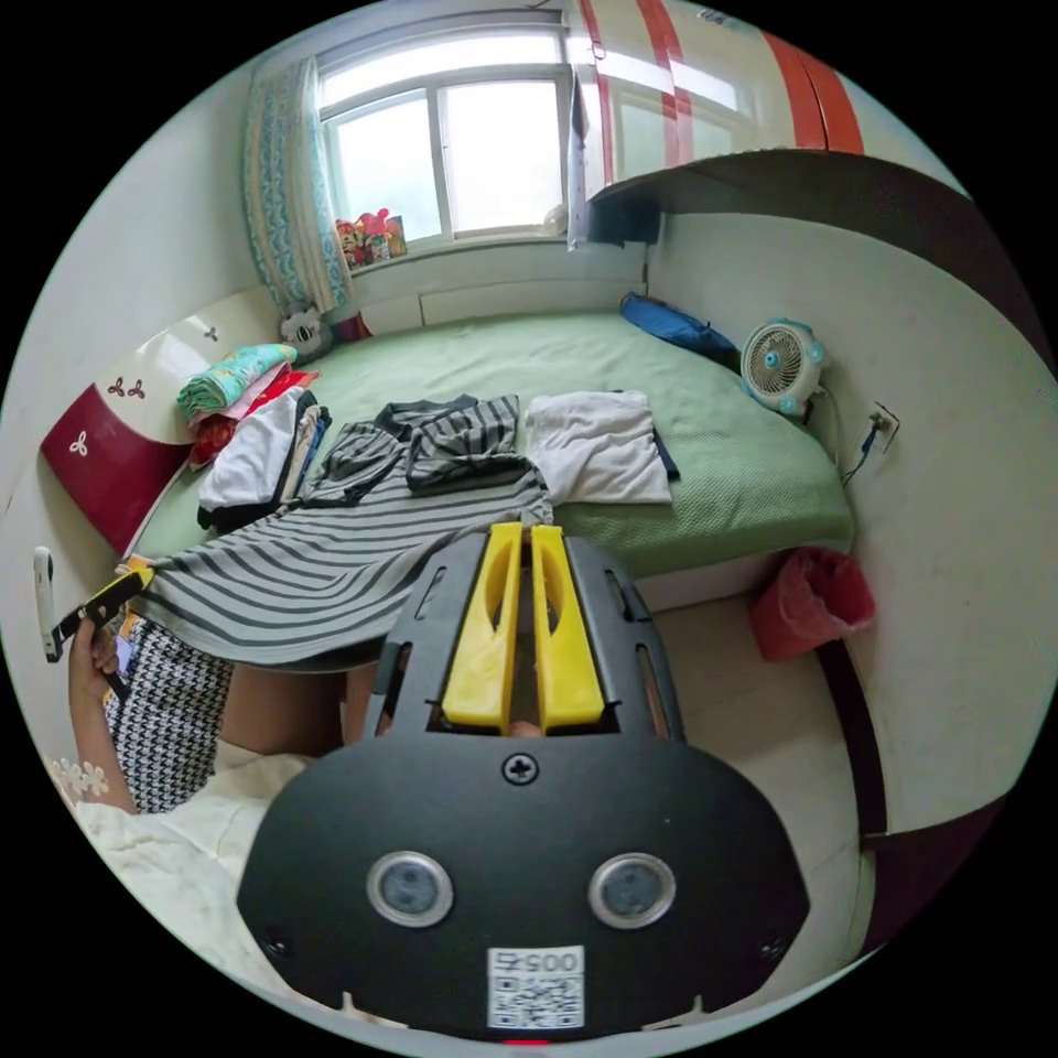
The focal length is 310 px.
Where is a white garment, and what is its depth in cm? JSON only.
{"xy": [585, 446], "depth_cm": 55.0}
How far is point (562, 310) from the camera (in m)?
1.57
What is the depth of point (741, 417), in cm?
66.9
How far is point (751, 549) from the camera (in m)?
0.54
